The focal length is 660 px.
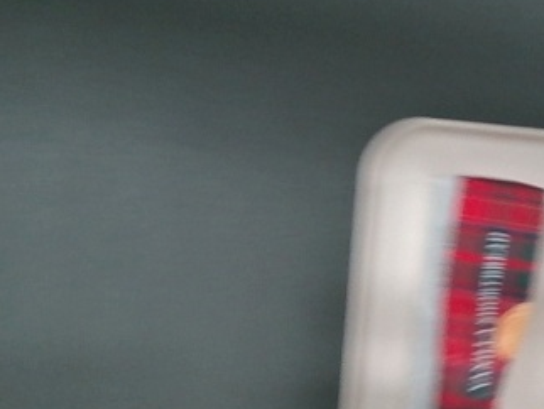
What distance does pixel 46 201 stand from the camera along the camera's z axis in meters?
0.38

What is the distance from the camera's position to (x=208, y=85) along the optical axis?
1.227 ft

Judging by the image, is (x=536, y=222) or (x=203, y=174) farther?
(x=203, y=174)

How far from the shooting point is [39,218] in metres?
0.38

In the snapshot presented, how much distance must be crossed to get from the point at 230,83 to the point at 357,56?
72 millimetres

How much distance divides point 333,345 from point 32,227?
17.8 centimetres

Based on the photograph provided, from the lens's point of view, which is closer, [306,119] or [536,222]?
[536,222]

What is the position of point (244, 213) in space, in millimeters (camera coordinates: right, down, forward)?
(-14, 5, 373)

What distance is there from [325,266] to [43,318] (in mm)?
158

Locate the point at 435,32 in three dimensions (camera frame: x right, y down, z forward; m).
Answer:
(0.092, -0.097, 0.361)

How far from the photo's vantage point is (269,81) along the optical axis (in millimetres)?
371

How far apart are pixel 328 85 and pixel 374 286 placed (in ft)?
0.38

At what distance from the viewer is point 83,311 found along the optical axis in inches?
15.03

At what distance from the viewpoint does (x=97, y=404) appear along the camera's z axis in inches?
15.04

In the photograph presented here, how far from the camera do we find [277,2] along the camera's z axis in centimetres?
36.9

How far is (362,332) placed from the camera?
36.7 cm

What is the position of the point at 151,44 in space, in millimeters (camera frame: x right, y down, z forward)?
(-64, -87, 376)

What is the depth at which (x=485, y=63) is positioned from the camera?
359 millimetres

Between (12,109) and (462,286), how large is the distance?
0.864 feet

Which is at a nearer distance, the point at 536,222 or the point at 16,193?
the point at 536,222

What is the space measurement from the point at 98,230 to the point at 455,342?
0.21m
